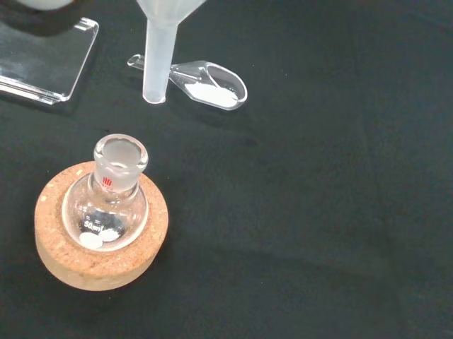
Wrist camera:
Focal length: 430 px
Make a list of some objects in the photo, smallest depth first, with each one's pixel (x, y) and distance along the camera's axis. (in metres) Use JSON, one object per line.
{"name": "glass round-bottom flask", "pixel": [106, 209], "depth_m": 0.242}
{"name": "clear plastic tray", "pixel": [46, 70], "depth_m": 0.340}
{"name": "glass weighing funnel", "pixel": [209, 83], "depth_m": 0.379}

